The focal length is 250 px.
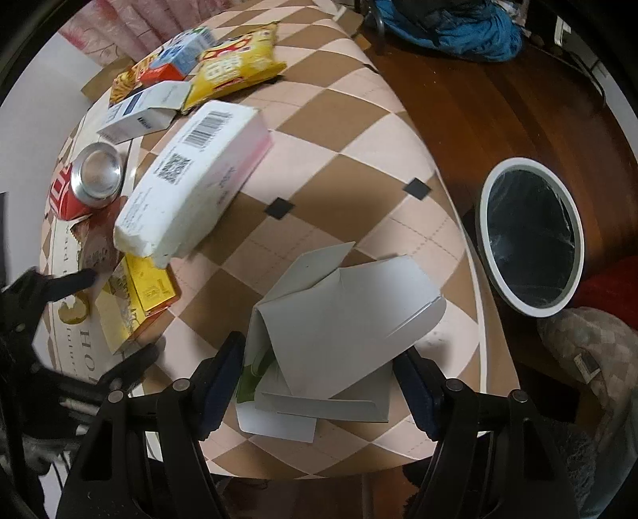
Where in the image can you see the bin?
(532, 236)

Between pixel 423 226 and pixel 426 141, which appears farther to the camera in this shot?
pixel 426 141

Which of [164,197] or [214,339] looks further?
[214,339]

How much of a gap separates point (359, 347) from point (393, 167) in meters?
0.096

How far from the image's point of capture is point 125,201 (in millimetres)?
158

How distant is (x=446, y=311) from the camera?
4.50 inches

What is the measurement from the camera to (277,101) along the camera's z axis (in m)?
0.139

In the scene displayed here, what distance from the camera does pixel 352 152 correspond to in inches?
5.01

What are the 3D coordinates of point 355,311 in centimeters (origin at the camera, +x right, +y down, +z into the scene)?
(1.5, 1.6, 9.8)

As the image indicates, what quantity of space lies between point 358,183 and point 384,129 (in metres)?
0.041

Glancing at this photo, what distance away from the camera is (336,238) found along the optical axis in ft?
0.410

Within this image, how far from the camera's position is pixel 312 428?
10.9 centimetres

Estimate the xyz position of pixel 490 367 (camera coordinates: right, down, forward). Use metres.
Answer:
(0.107, 0.059, 0.116)

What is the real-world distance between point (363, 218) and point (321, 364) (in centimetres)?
7.4

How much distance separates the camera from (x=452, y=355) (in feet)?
0.366

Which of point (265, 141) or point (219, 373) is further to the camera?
point (265, 141)

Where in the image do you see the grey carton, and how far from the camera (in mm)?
[347,319], 96 mm

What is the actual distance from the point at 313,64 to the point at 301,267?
0.158 m

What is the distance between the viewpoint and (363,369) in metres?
0.091

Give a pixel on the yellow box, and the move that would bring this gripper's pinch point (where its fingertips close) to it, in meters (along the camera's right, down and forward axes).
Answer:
[135,300], offset (-0.127, -0.017, 0.005)
